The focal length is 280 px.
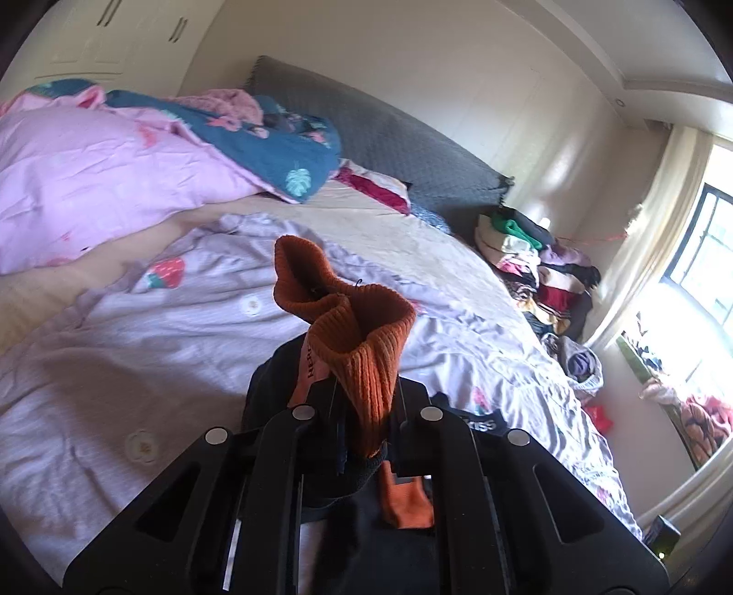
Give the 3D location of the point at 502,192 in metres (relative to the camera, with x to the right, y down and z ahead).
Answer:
(1.046, -0.765, 1.891)

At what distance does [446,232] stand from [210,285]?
5.441ft

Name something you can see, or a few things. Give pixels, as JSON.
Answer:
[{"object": "orange cuff", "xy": [352, 338]}]

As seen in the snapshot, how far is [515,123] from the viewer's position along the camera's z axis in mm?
1797

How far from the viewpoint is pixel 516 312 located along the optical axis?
1104mm

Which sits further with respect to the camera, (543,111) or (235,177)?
(543,111)

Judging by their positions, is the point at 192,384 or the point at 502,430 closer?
the point at 192,384

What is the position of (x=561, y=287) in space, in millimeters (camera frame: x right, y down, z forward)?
(1352, -32, 1616)

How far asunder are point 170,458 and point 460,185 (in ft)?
6.945

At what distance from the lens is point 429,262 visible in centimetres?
107.3

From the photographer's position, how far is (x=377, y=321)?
0.386 feet

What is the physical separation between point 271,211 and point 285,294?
0.695 metres

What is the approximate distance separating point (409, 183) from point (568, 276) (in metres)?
1.327

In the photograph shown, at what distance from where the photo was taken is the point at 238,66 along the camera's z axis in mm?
1504

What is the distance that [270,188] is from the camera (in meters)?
0.752

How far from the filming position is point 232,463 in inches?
2.38

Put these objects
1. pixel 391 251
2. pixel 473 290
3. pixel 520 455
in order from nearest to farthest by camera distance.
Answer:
pixel 520 455
pixel 391 251
pixel 473 290

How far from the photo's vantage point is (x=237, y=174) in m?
0.631
